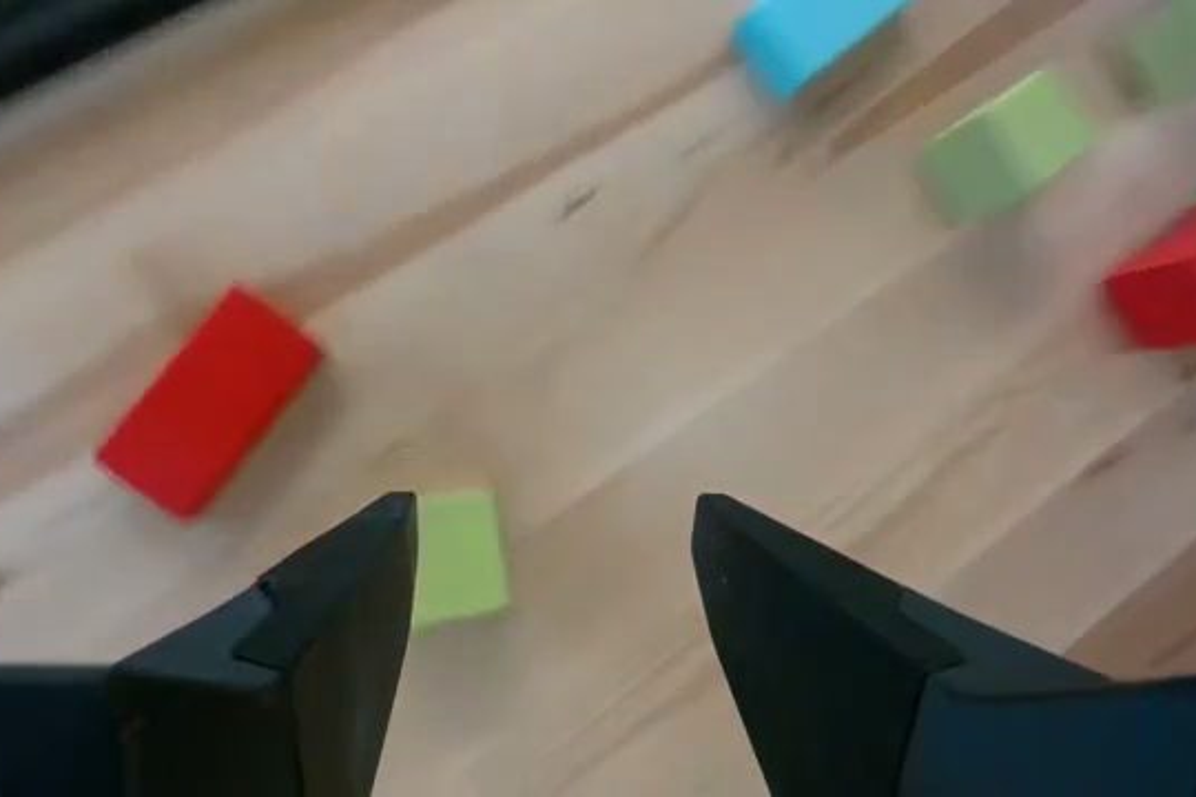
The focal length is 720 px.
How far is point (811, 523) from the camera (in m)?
0.218
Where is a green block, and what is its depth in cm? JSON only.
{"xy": [461, 578], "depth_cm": 18.6}
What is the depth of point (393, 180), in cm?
20.7
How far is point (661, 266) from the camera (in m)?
0.217
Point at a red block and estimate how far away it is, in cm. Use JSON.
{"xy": [229, 379], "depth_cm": 18.4}
